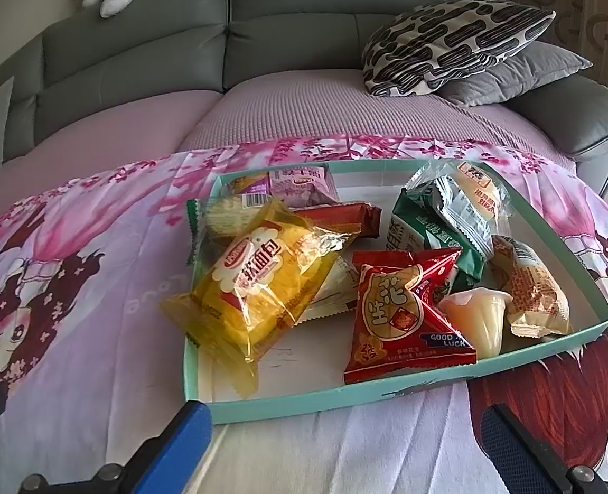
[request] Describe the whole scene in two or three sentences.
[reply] A tray with a teal rim holds an assortment of wrapped snacks, including a yellow packet, a red packet and a small cup of pale jelly-like food. It rests on a white and pink cloth printed with cartoon-style figures. Behind it is a grey sofa with pink seat covers and a couple of cushions, and parts of a gripper show at the bottom edge.
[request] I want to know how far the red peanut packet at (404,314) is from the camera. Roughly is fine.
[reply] About 153 mm.
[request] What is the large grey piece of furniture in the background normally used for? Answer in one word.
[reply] Sitting
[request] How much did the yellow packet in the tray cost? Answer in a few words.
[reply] Can't tell from the photo.
